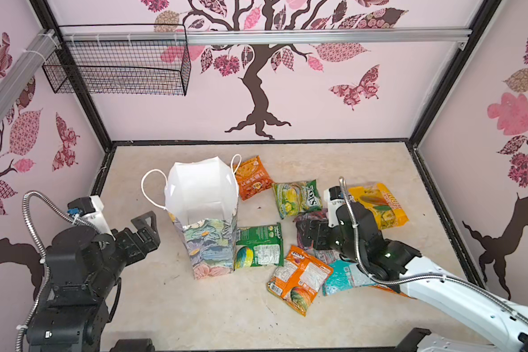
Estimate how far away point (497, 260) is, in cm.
89.4
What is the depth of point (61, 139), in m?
0.978
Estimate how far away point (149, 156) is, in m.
1.196
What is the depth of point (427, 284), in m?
0.526
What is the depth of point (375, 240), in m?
0.625
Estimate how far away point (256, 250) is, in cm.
91.5
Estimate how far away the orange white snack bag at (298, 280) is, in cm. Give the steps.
Endpoints: (277, 268), (318, 293)
Physical size ≈ 12.4 cm
Size in the image = sqrt((318 - 277)^2 + (293 - 268)^2) = 48 px
Focal length ≈ 320 px
Distance from the camera = focal length * physical size / size in the image = 320 * 12.4 / 48 = 82.7 cm
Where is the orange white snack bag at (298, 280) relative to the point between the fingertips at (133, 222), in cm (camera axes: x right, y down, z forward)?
36.7, 18.5, 19.7
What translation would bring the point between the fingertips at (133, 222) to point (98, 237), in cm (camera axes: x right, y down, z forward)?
2.3, -1.0, -20.3
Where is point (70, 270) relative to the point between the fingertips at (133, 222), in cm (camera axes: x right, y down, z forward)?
-0.2, 2.8, -23.1
